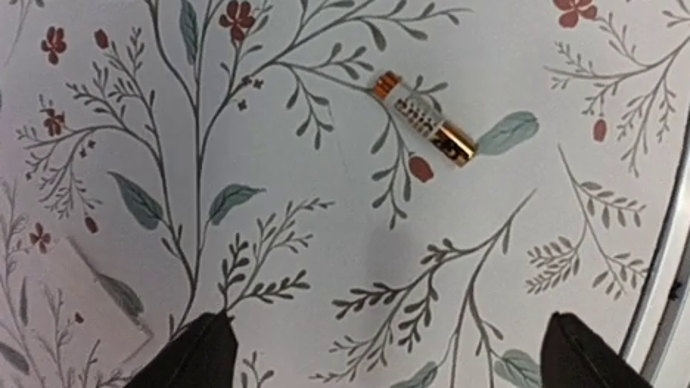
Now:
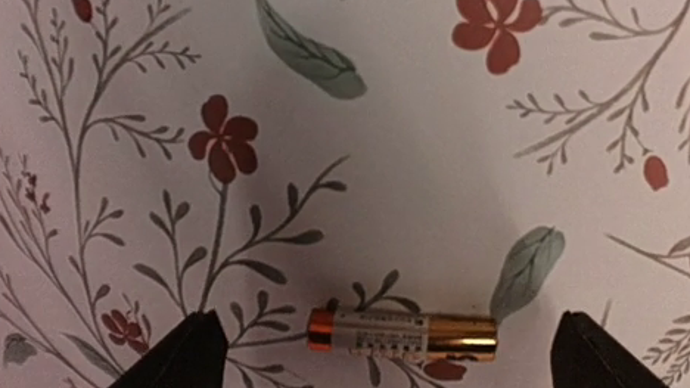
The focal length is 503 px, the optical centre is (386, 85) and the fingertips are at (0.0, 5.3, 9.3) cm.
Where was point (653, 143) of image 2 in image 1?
[607, 114]
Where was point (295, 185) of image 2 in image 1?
[435, 4]
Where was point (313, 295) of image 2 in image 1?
[391, 67]
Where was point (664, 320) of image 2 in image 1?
[554, 231]
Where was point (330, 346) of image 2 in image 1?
[386, 95]
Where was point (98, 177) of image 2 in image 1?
out of view
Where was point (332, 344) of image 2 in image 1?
[387, 95]
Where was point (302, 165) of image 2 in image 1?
out of view
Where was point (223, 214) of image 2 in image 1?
out of view
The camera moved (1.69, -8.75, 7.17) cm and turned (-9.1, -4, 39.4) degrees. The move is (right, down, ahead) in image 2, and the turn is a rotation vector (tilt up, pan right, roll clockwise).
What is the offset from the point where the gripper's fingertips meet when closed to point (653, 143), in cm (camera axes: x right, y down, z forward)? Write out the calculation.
Same point in image 1: (607, 114)
Lens distortion: too large to triangulate
Depth: about 9.7 cm
Right of the camera: about 5.7 cm
Down from the camera: about 1.3 cm
Offset = (right, down, depth) - fingertips = (5.7, 1.3, 9.7) - (0.0, 5.3, 9.3) = (5.7, -4.0, 0.4) cm
Would the fingertips close on that exact spot? no
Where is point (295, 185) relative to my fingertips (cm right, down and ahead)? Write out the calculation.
Same point in image 1: (435, 4)
Lens distortion: small
With the camera's turn undone = (435, 4) rotated by (9.1, 4, -39.4) degrees = (378, -101)
Shift in y = -101 - 185 = -286 px
Pixels from centre = -101 - 85 = -186 px
Depth = (focal length * move down - pixels from centre * move ahead) / shift = (503 * (-8.75) - (-186) * 7.17) / (-286) = (-4401.25 - (-1333.62)) / (-286) = -3067.63 / (-286) = 10.7 cm
Right of the camera = (x - centre x) * depth / focal length = (295 - 386) * 10.7 / 503 = -1.9 cm
Down from the camera = (y - centre y) * depth / focal length = (185 - 85) * 10.7 / 503 = 2.1 cm
Offset = (right, down, depth) - fingertips = (-1.9, 2.1, 10.7) - (0.0, 5.3, 9.3) = (-1.9, -3.2, 1.4) cm
Would the fingertips close on that exact spot? no
